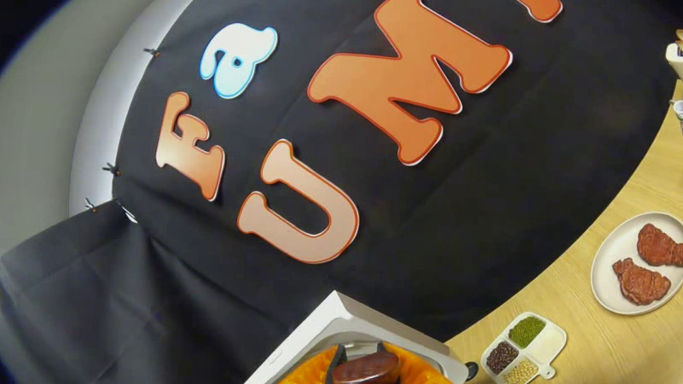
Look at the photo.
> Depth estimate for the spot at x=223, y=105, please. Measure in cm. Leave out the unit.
64.8
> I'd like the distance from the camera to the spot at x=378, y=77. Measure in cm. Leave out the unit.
52.1
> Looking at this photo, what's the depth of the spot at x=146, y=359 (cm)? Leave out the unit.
43.7
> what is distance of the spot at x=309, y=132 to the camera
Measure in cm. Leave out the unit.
60.4
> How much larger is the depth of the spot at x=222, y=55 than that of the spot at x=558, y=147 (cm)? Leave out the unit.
14.8
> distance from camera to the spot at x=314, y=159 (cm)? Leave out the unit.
62.3
